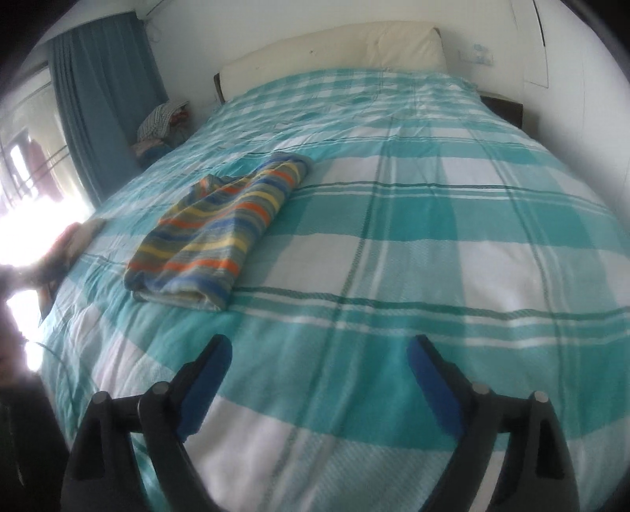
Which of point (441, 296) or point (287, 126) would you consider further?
point (287, 126)

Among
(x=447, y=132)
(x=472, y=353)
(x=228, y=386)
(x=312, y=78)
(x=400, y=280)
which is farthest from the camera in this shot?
(x=312, y=78)

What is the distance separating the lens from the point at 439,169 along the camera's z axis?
10.40 inches

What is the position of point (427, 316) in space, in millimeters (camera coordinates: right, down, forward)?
(73, 31, 152)

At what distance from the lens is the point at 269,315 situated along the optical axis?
17.8 centimetres

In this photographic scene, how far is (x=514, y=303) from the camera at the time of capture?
0.437 ft

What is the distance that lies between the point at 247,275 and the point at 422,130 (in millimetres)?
405

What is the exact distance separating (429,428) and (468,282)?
110 millimetres

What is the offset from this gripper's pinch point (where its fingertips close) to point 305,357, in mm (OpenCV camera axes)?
(-10, 20, 22)

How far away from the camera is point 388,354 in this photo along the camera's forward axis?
0.142 m

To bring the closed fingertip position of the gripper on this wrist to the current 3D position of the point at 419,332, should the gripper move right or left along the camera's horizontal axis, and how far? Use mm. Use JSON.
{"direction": "right", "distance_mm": 64}

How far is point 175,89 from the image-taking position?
160.5 centimetres

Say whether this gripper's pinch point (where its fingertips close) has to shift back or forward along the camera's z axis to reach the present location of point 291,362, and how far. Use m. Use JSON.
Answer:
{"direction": "forward", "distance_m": 0.022}

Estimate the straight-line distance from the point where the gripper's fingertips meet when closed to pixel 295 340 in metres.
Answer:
0.038

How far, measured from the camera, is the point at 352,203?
252mm

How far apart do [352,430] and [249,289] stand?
0.140 metres

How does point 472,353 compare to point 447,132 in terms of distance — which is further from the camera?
point 447,132

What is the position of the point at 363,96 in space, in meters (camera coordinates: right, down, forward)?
(0.201, -0.799, 0.889)

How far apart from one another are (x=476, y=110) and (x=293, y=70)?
49.23 inches

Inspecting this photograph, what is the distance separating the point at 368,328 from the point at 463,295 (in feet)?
0.245

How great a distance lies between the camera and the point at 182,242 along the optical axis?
0.869ft

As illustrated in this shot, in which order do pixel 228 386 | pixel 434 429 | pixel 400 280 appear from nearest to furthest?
1. pixel 434 429
2. pixel 228 386
3. pixel 400 280

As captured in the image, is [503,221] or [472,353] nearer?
[472,353]

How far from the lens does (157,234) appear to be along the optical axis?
0.867ft

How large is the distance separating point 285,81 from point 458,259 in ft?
5.375

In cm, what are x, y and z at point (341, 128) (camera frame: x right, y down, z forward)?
(4.9, -31.5, 46.8)

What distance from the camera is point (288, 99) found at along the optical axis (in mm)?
1142
